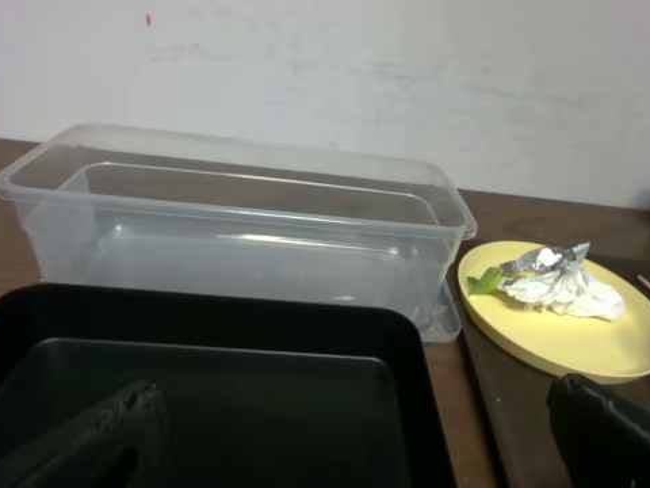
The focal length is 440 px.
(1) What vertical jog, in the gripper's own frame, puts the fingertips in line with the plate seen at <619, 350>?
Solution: 173 mm down
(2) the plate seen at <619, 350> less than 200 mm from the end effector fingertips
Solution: no
